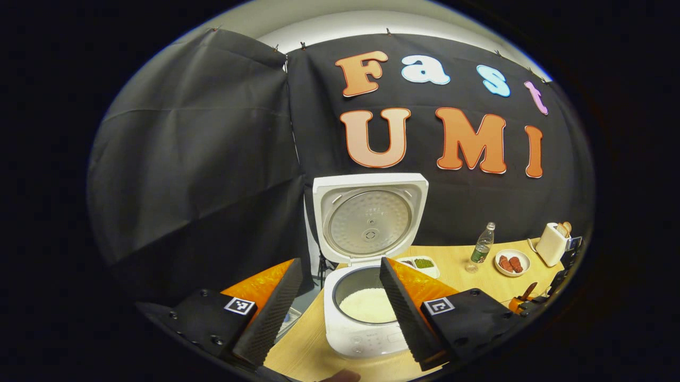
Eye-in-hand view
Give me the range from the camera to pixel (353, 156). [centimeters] 83.5 centimeters
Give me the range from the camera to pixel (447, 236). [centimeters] 70.4 centimeters
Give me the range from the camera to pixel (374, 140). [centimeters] 75.7 centimeters
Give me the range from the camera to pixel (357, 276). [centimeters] 39.0 centimeters
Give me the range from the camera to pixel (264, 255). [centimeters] 68.7 centimeters
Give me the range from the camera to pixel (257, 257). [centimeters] 64.6 centimeters
